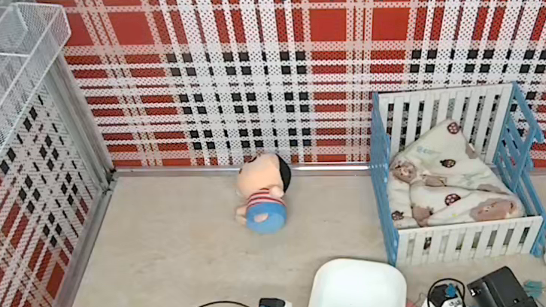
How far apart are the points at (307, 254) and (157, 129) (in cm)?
44.8
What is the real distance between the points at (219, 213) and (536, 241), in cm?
63.8
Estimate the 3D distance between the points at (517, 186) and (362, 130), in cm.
35.5
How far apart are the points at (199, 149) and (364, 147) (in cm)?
37.8
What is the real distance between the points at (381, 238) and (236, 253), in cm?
29.4
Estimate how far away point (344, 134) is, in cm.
124.1
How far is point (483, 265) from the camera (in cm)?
107.6
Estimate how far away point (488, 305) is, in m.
0.734
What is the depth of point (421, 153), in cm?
115.6
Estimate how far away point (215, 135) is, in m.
1.240
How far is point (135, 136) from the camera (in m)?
1.229
